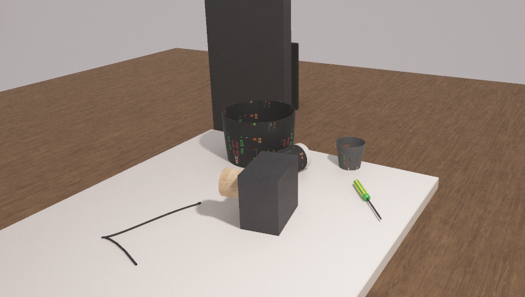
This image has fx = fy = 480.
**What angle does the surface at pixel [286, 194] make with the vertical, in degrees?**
About 0 deg

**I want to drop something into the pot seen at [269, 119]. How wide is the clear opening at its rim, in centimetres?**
About 17.6 centimetres

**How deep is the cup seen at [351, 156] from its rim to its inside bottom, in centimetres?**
About 5.8 centimetres

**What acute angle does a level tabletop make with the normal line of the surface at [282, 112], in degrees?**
About 2 deg

